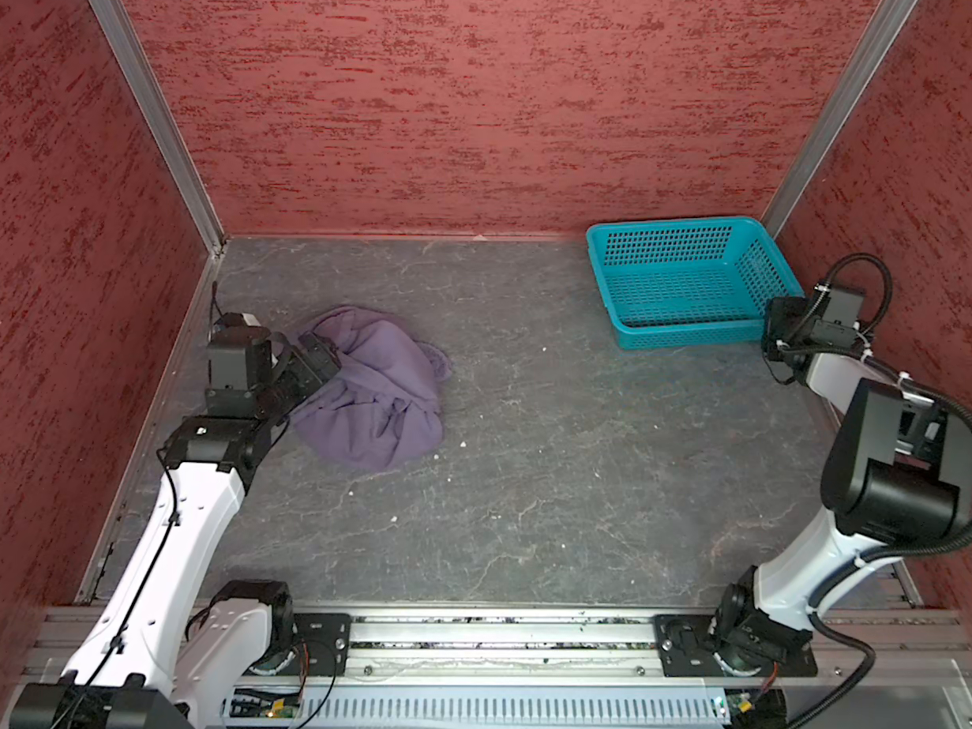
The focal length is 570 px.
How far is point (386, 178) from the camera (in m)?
1.148
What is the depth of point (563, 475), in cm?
91.5
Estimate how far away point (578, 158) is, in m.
1.105
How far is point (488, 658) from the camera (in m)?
0.750
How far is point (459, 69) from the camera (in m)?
0.961
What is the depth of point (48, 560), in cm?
77.9
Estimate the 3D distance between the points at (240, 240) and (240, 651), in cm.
85.7
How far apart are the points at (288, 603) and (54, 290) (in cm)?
52.4
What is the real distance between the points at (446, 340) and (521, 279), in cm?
21.6
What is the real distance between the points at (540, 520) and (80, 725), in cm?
60.0
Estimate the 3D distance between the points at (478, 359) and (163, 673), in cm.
69.9
